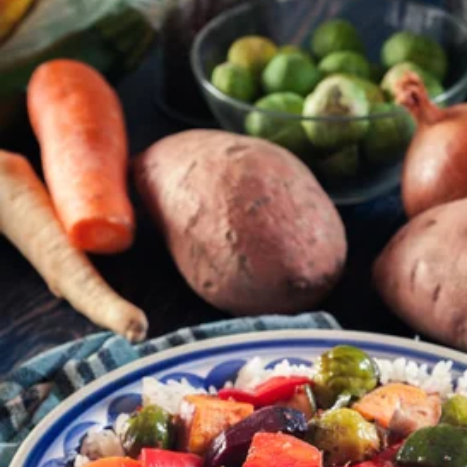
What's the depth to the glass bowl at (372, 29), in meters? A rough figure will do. 1.38
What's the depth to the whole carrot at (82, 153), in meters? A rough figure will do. 1.25
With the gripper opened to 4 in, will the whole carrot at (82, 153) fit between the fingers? yes
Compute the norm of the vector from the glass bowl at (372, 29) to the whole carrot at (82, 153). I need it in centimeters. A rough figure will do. 23
